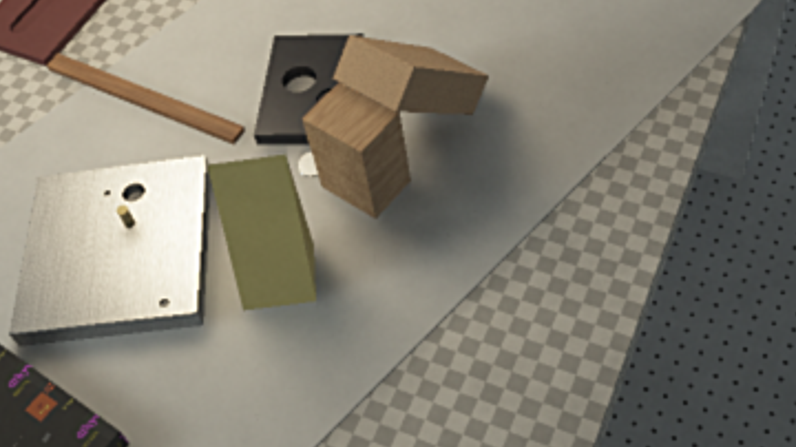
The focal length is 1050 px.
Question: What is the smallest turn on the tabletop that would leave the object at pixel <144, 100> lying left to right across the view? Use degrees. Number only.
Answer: 29

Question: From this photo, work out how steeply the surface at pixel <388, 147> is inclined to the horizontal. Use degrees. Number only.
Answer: 90

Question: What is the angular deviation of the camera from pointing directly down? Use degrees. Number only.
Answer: 35

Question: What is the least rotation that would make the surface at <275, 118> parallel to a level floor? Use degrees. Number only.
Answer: 0

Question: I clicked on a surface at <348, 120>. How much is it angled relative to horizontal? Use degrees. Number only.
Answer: 0

